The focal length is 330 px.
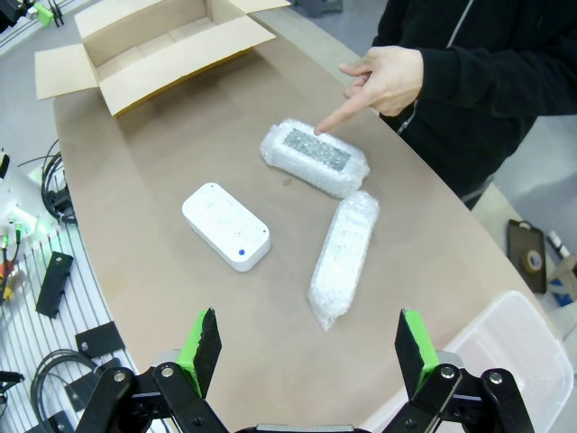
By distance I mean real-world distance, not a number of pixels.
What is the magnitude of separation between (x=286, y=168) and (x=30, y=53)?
11.847ft

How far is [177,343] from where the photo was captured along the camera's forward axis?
43.1 cm

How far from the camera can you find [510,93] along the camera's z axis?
1.198 feet

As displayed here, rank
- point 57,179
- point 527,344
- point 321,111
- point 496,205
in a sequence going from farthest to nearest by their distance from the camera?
point 496,205 > point 57,179 > point 321,111 > point 527,344

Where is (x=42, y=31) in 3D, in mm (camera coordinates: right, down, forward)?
(-2748, -2161, 2434)

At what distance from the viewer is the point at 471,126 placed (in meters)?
0.52

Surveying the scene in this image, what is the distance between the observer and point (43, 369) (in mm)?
498

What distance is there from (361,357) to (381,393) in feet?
0.20

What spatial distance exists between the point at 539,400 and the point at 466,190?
483mm

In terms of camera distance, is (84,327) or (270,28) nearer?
(84,327)

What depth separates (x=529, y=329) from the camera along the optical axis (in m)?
0.36

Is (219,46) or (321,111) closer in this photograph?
(219,46)

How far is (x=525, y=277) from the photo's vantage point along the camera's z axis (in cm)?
138.0

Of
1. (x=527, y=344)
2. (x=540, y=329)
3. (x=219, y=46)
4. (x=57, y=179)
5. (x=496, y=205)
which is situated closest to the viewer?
(x=540, y=329)

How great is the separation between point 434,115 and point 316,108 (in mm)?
233

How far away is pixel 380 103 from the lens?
1.267 ft

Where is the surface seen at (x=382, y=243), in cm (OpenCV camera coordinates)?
(14.9, 3.0, 50.0)

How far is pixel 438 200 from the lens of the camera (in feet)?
1.76

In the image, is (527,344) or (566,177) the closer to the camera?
(527,344)

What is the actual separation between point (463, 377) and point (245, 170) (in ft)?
1.66

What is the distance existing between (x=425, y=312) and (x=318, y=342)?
0.17 m

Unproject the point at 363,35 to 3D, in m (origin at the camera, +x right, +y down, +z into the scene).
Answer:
(0.548, -1.363, 2.059)

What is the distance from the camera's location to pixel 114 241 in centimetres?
49.7
